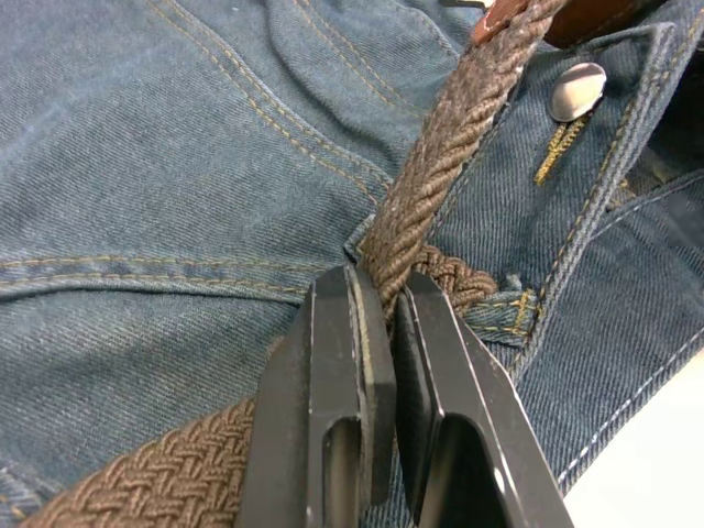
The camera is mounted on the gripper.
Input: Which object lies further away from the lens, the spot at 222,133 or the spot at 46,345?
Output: spot at 222,133
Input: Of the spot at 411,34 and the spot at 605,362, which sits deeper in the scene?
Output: spot at 411,34
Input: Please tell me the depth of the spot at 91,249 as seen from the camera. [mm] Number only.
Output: 101
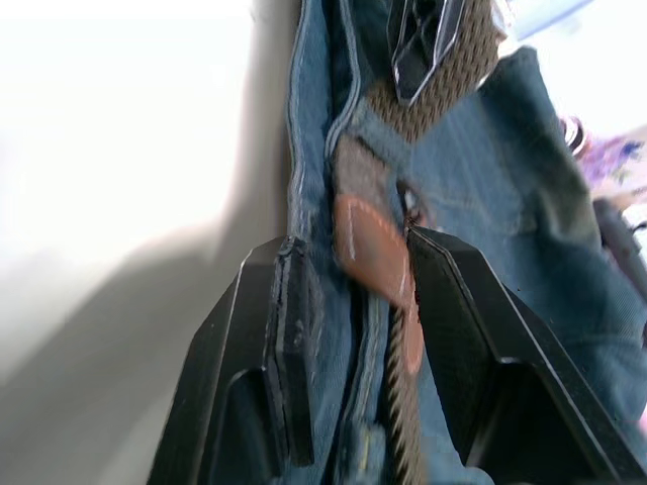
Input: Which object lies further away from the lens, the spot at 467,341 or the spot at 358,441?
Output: spot at 358,441
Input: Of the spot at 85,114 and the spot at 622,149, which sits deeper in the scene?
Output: spot at 622,149
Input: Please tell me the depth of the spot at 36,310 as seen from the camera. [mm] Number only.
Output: 84
